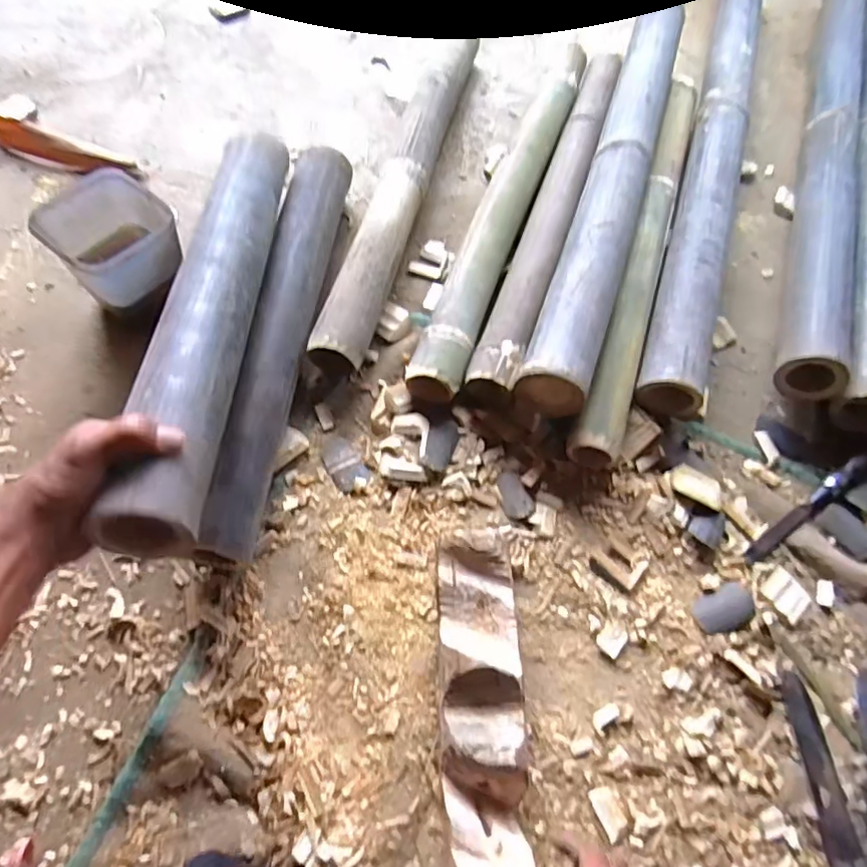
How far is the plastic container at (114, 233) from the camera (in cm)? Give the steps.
Opposite edges: (65, 187), (165, 289)
Physical size ≈ 15.0 cm
Size in pixels = √((165 − 65)² + (289 − 187)²) = 143 px
Focal length ≈ 580 px
Depth = focal length × physical size ÷ size in pixels = 580 × 15.0 ÷ 143 = 60.8 cm
